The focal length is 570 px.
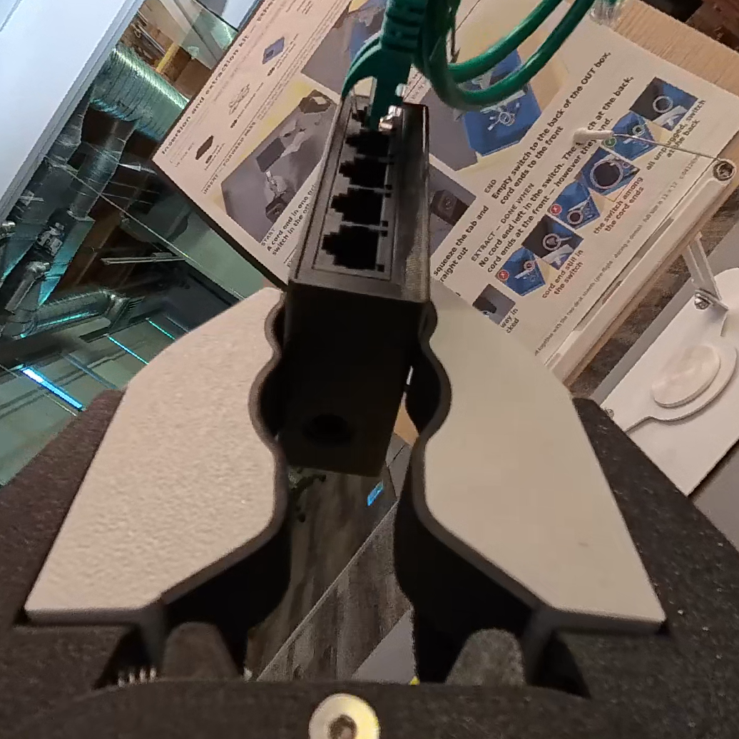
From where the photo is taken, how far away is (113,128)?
159.05 inches

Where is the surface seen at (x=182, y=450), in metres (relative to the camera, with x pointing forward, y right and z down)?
(0.082, -0.027, 0.011)

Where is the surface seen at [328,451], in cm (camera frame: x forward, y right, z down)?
(12.5, -0.9, 1.7)

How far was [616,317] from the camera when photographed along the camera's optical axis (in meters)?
0.389

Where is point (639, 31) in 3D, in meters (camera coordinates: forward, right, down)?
(0.385, 0.185, -0.233)

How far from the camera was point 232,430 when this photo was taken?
0.282 feet

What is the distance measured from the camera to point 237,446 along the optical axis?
0.274 ft

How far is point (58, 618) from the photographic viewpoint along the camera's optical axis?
2.47 inches

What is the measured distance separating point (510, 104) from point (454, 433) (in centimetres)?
38.5

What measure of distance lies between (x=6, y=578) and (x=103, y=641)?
0.049 ft

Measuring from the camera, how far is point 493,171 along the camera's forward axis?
1.339ft

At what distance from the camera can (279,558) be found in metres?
0.076

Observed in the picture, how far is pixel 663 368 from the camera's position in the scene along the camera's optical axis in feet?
1.694

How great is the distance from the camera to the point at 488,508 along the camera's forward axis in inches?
3.01
